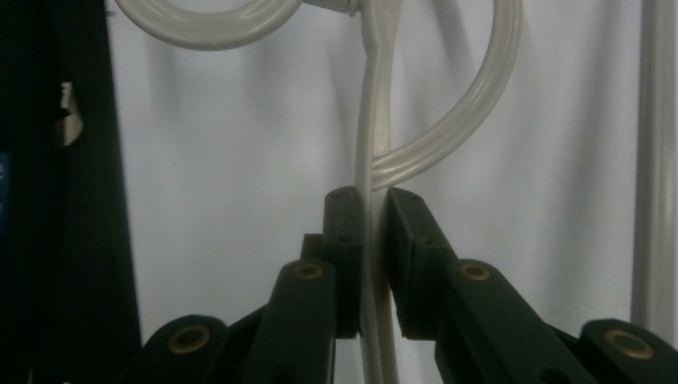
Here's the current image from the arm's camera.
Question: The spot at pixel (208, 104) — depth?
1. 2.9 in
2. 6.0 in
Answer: 2

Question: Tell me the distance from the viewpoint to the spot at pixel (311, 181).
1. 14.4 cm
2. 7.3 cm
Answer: 1

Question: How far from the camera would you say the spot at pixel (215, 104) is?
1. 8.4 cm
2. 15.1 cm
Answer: 2

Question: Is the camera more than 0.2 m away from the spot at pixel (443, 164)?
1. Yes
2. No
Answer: 2

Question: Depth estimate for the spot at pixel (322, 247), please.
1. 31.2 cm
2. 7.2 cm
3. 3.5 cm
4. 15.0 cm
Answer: 2

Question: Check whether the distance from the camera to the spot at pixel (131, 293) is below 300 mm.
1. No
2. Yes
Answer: 2

